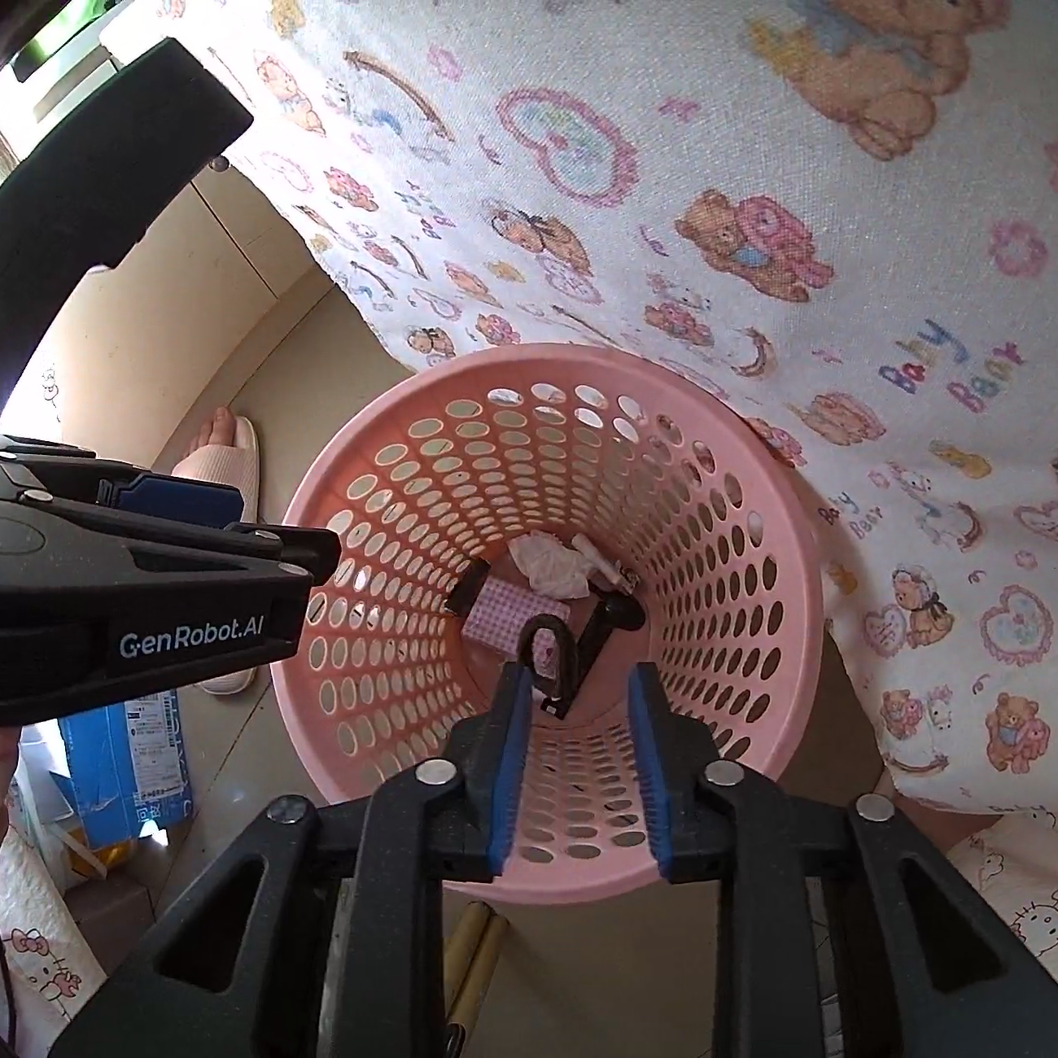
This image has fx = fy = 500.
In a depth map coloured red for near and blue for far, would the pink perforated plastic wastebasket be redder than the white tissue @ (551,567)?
Yes
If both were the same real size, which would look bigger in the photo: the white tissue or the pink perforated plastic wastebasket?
The pink perforated plastic wastebasket
